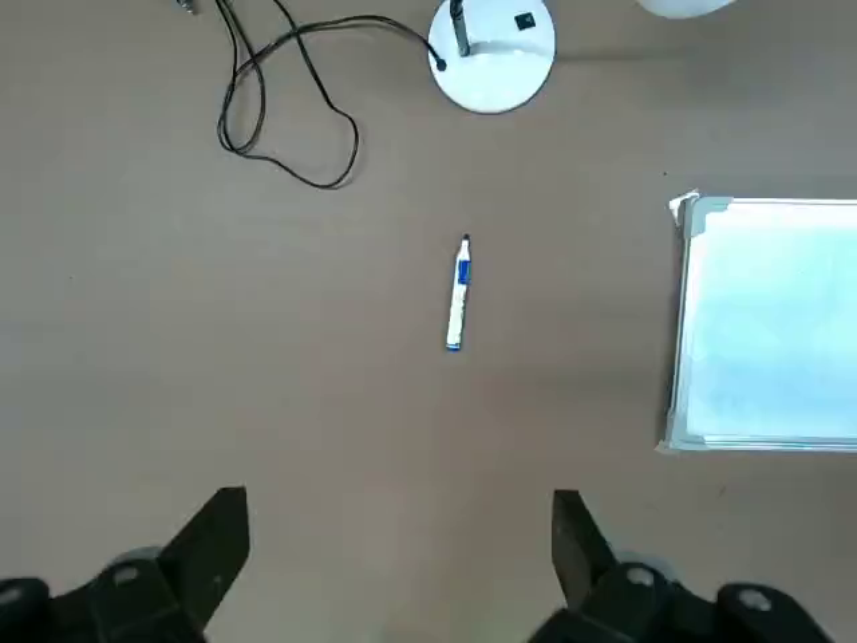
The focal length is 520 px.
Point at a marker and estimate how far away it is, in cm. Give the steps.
Pixel: (462, 260)
Edge pixels: (453, 350), (466, 235)
Size in pixels = √((466 − 453)² + (350 − 235)²) = 116 px
Actual size ≈ 13.8 cm
Depth = focal length × actual size ÷ size in pixels = 520 × 13.8 ÷ 116 = 61.9 cm
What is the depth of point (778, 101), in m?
0.57
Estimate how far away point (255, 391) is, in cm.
64.7
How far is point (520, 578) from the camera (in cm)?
66.4
